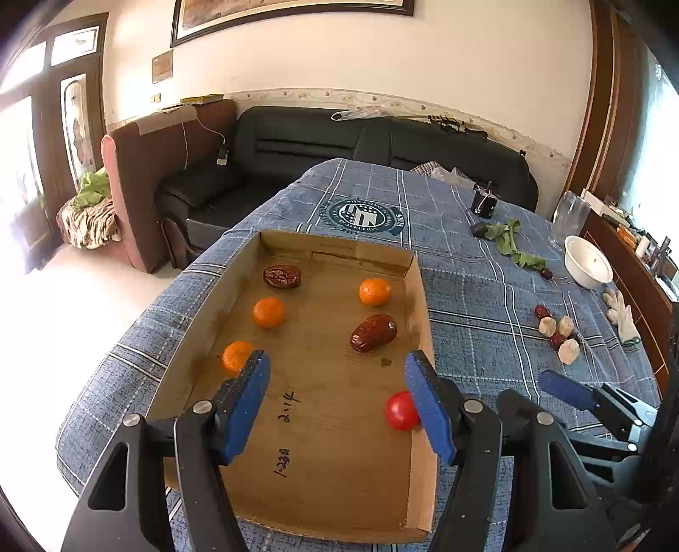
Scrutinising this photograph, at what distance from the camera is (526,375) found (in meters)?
0.23

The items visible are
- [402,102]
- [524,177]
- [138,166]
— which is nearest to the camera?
[138,166]

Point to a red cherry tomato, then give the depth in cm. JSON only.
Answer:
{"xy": [401, 410], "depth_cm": 17.8}

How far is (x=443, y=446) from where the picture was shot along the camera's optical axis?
0.07m

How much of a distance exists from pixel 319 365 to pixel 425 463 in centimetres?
12.5

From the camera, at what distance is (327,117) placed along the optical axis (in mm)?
1230

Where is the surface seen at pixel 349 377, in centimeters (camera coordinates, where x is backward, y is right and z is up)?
(-22.1, 1.0, -8.1)

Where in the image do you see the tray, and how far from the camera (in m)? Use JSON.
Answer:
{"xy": [418, 297], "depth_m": 0.271}

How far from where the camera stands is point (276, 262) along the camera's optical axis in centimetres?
32.8

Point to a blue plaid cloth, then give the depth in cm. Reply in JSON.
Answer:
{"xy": [475, 293], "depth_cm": 32.5}

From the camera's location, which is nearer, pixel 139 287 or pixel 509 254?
pixel 509 254

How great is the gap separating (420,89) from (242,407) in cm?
167.8

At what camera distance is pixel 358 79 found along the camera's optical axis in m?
1.20

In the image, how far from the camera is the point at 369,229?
42.4cm

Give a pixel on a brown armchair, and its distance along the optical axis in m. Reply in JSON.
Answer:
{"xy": [149, 170], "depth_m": 1.013}

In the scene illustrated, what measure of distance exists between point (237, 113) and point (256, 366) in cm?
201.1

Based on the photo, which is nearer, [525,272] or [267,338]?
[267,338]

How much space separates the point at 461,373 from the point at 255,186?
1.46 metres

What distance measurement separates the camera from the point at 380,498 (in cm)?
14.4

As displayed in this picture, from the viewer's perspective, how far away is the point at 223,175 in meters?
1.30

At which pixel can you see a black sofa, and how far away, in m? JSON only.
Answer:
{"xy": [340, 145], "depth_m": 1.268}

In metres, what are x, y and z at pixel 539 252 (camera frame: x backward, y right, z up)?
(-0.450, 0.447, 0.074)

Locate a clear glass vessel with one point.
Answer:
(571,215)
